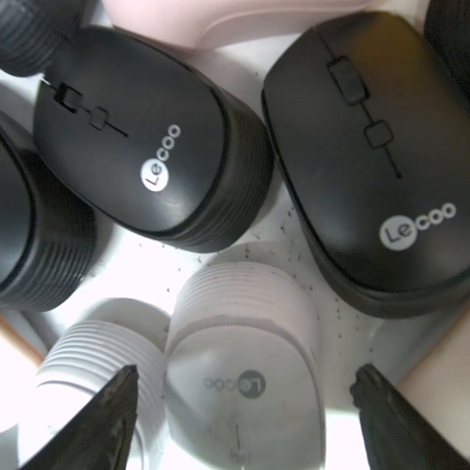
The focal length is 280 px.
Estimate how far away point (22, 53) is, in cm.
10.5
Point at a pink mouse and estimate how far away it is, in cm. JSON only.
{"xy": [186, 13], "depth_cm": 9.2}
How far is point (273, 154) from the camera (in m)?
0.100
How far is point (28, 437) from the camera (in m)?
0.103
